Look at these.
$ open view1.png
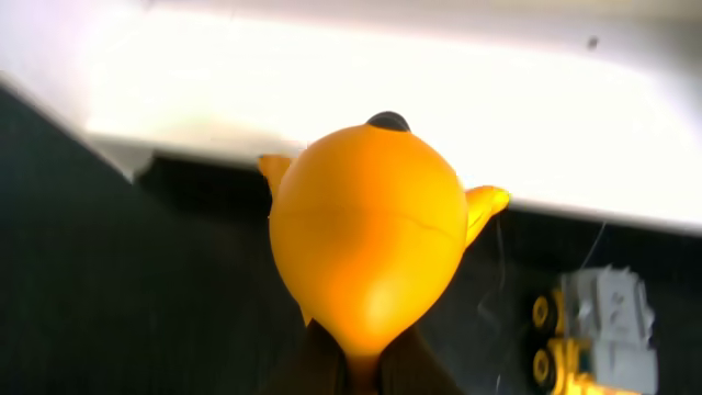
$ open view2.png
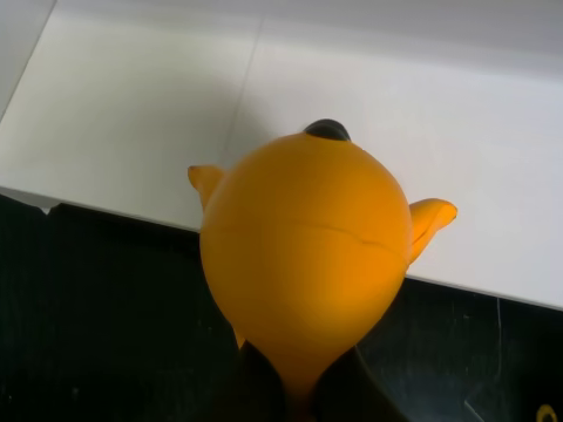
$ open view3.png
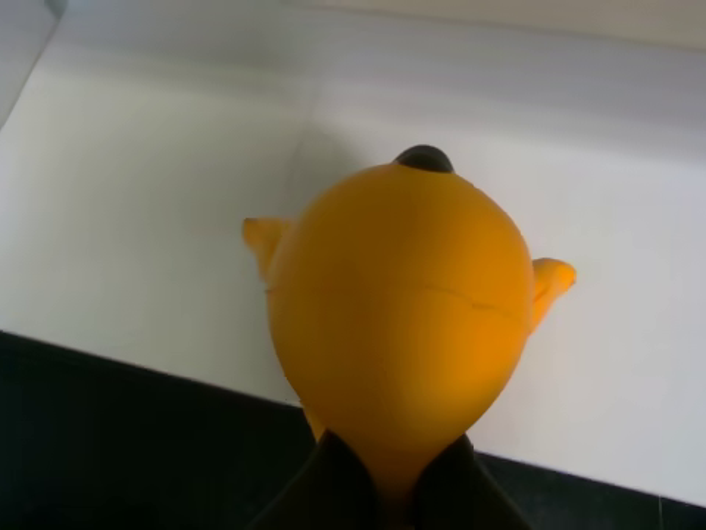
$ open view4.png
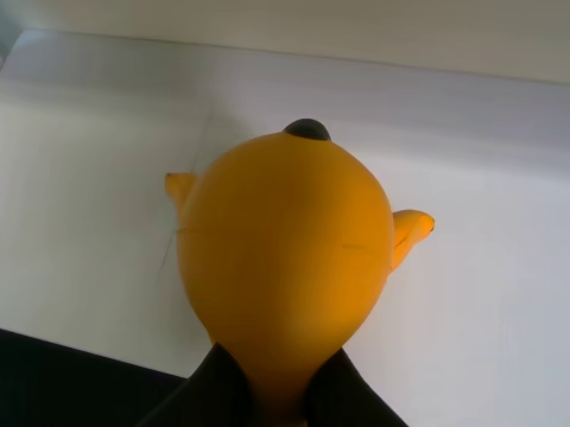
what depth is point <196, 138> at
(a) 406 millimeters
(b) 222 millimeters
b
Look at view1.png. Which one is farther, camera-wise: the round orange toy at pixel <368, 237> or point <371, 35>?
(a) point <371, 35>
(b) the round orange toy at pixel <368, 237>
a
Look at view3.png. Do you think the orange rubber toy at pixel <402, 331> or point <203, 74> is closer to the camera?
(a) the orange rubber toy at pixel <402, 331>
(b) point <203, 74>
a
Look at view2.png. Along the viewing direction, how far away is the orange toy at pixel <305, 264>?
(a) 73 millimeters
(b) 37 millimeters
a
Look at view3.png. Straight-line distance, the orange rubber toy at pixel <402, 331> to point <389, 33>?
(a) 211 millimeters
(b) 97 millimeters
a
